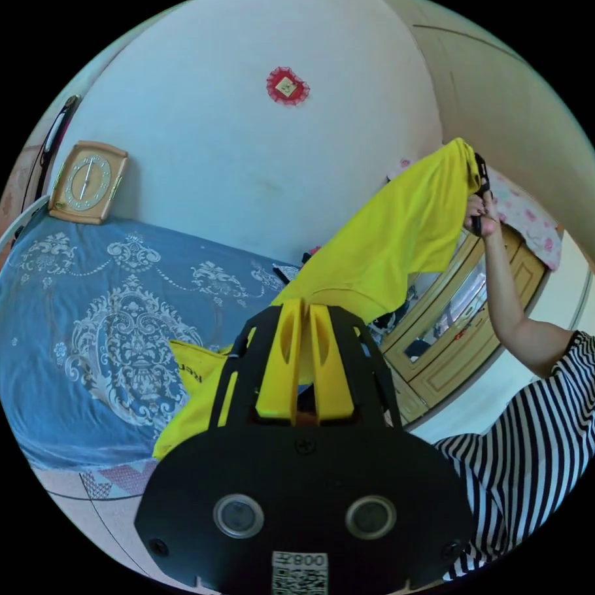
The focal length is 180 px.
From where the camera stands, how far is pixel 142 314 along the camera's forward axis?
1.767ft

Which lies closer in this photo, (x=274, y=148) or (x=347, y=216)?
(x=274, y=148)

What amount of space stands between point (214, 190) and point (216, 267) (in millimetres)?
578

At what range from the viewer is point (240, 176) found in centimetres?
115.7

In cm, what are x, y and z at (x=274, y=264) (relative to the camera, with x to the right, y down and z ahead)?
(-21.9, -31.1, 170.6)

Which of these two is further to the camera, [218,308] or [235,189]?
[235,189]

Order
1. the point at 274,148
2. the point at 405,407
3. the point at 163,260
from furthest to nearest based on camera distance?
the point at 405,407 > the point at 274,148 > the point at 163,260

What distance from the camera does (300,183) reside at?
144.9 centimetres

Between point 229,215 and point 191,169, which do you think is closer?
point 191,169

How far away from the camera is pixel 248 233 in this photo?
59.90 inches

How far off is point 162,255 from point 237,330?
0.60 m

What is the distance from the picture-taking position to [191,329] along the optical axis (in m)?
0.65

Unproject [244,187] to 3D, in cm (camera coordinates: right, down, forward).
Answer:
(-40.6, -83.9, 123.5)

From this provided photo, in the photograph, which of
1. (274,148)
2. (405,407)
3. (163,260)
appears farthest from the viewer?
(405,407)

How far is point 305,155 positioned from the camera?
1.28m

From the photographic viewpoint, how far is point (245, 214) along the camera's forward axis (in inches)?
54.50

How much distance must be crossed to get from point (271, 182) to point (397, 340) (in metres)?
2.09

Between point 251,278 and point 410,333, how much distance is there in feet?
5.98

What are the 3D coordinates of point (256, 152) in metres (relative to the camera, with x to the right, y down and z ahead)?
(-0.307, -1.060, 1.088)

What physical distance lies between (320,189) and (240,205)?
2.566 feet

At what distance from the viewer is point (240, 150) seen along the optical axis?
3.354ft

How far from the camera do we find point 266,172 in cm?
124.3

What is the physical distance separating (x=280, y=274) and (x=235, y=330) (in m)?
0.89
